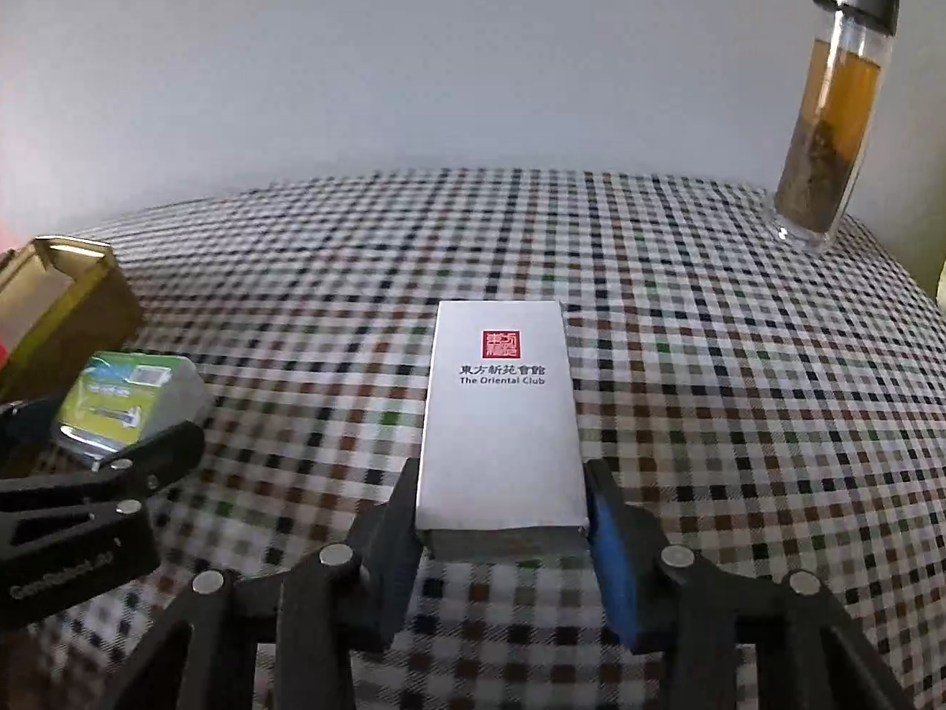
The true width of the white card box @ (503,422) is 38 mm.
The white card box @ (503,422) has a depth from the camera of 109 mm.
